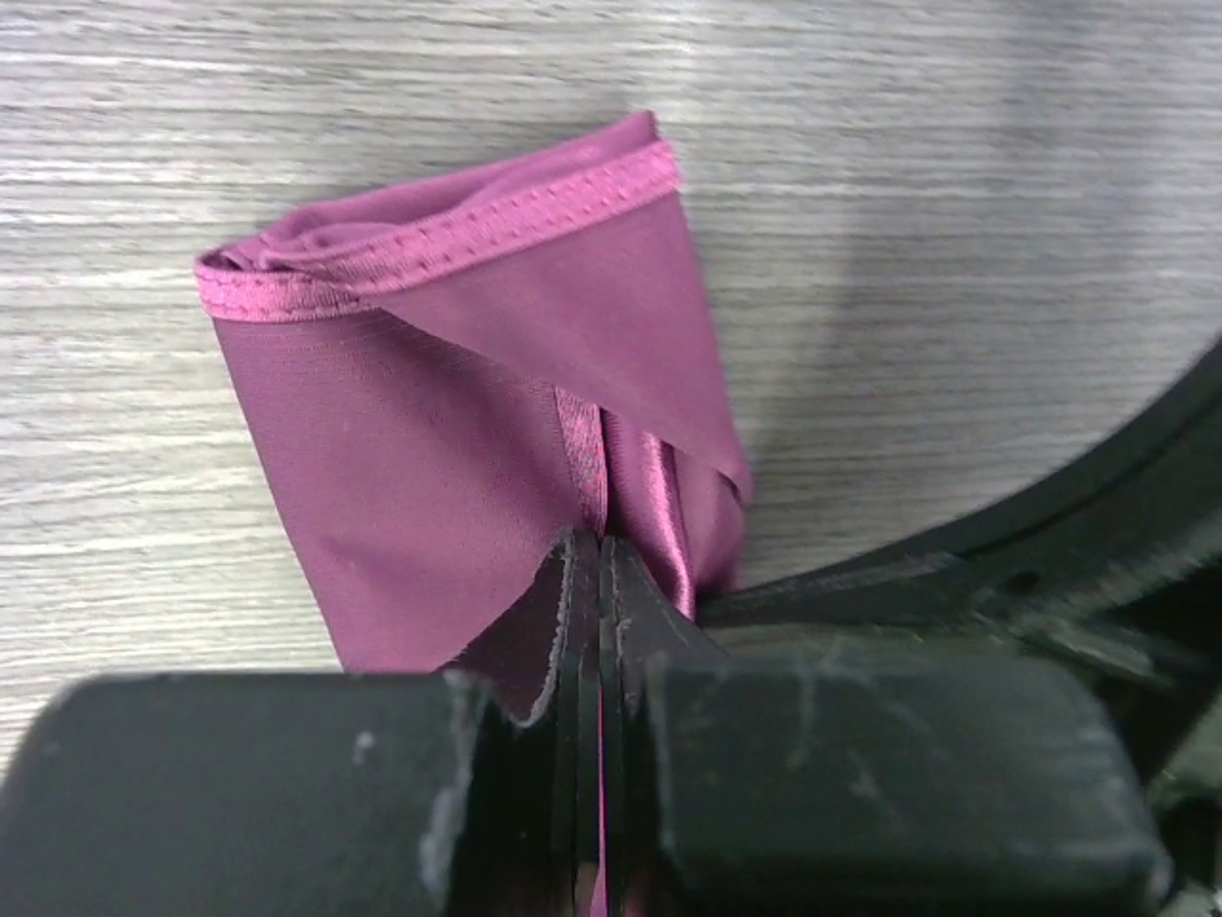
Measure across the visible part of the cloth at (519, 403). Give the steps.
True span ≈ 9.0 cm
Edge pixels: (266, 474), (715, 350)
Span in pixels = √((715 − 266)² + (474 − 350)²) = 466 px
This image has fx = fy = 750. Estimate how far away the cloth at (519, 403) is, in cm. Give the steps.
Distance from the camera = focal length × true span ÷ span in pixels = 750 × 9.0 ÷ 466 = 14.5 cm
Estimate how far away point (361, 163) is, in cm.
13.0
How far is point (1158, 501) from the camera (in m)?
0.081
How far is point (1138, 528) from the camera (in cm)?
8.1
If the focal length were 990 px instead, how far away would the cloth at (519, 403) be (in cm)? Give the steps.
Distance from the camera = focal length × true span ÷ span in pixels = 990 × 9.0 ÷ 466 = 19.1 cm
